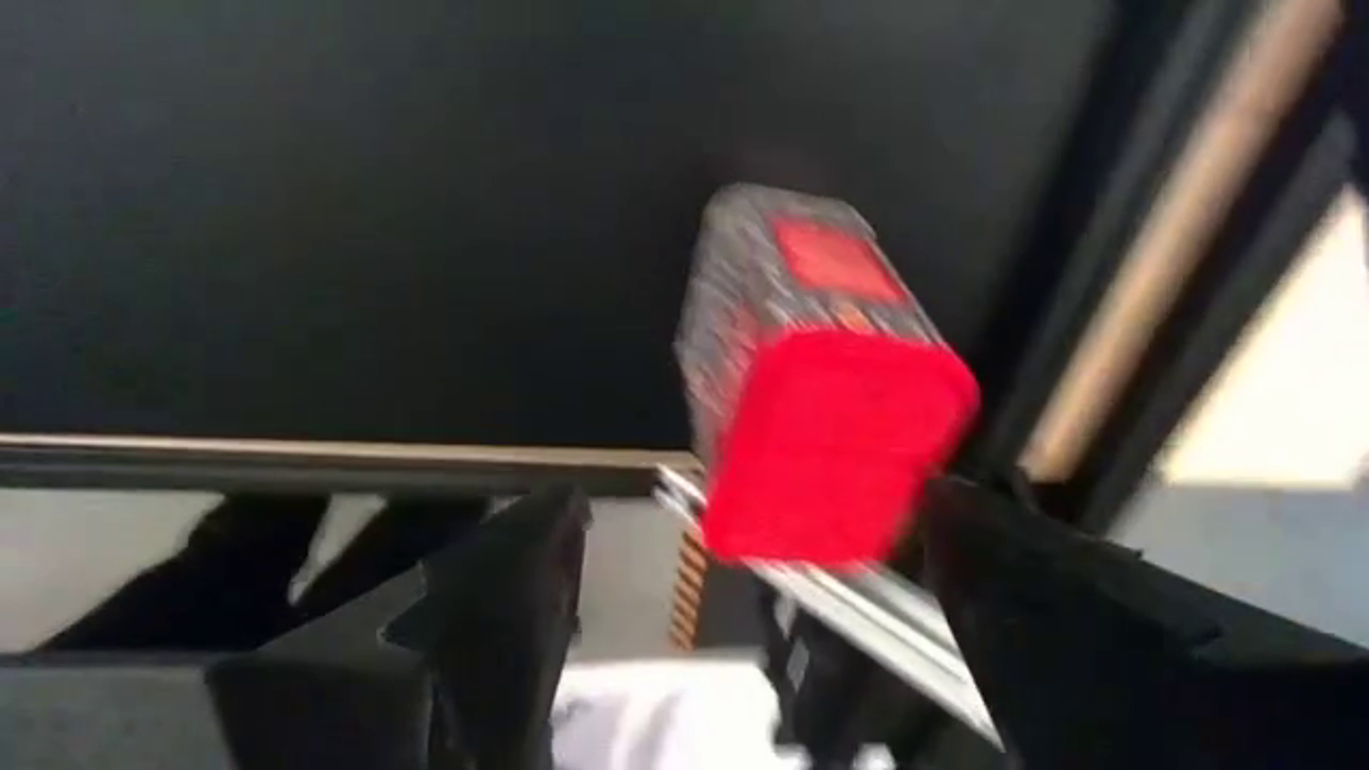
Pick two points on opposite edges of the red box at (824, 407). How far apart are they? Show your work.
Actual span ≈ 9.6 cm
Edge pixels: (815, 564), (838, 201)
Span in the image = √((838 - 815)² + (564 - 201)²) = 364 px
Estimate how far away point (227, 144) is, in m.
0.173
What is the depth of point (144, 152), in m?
0.173
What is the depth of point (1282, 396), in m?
0.253
